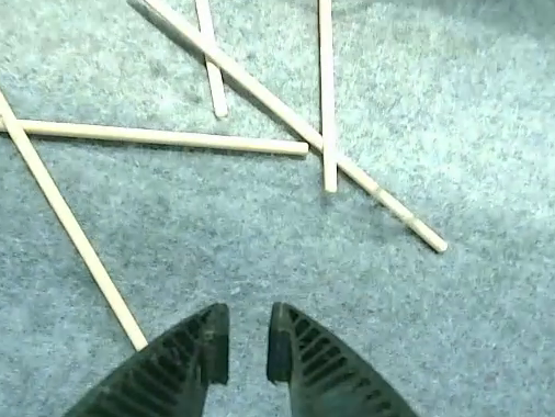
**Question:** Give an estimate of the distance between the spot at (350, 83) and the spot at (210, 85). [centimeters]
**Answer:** roughly 6.7cm

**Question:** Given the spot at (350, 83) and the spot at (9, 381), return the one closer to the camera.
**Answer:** the spot at (9, 381)

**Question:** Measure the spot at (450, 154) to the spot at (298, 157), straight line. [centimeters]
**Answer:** roughly 7.5cm

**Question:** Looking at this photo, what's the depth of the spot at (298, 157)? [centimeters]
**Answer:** roughly 23.5cm

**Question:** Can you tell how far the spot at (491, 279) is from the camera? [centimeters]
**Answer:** roughly 24.1cm

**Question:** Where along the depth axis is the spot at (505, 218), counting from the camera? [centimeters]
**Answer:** roughly 24.6cm

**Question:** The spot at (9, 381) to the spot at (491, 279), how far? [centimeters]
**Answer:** roughly 22.4cm

